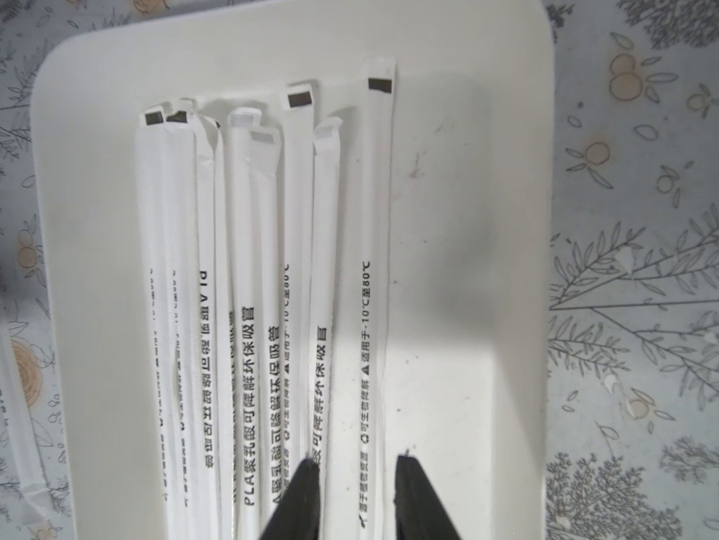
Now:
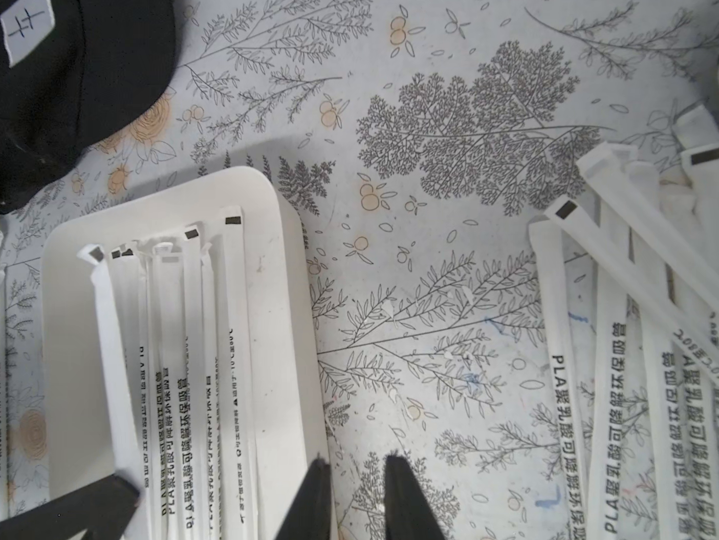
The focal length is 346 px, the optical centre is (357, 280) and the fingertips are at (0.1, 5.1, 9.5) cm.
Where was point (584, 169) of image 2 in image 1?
out of view
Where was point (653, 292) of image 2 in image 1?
out of view
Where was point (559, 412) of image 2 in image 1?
out of view
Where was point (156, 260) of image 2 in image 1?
[235, 135]
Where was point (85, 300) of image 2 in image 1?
[110, 186]
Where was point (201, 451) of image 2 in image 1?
[302, 429]
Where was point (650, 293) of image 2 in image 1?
out of view
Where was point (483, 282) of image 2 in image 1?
out of view
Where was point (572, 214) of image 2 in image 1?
out of view
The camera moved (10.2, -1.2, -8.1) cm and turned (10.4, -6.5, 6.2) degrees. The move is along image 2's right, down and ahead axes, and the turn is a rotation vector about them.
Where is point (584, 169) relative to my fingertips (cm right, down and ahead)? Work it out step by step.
Match in image 1: out of view, so can't triangulate
Estimated depth ≈ 16.5 cm
Right of the camera ≈ 10.9 cm
Down from the camera ≈ -4.9 cm
From the fingertips = (right, down, depth) - fingertips = (10.9, -4.9, 16.5) - (0.1, 5.1, 9.5) = (10.8, -10.0, 7.0) cm
Is that point where the fingertips would close? no
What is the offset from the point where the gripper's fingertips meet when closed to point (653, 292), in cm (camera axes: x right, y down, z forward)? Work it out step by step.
Match in image 1: out of view, so can't triangulate
Estimated depth ≈ 15.9 cm
Right of the camera = (x - centre x) * depth / focal length = (653 - 357) * 15.9 / 346 = 13.6 cm
Down from the camera = (y - centre y) * depth / focal length = (292 - 280) * 15.9 / 346 = 0.6 cm
From the fingertips = (right, down, depth) - fingertips = (13.6, 0.6, 15.9) - (0.1, 5.1, 9.5) = (13.5, -4.5, 6.4) cm
Is that point where the fingertips would close? no
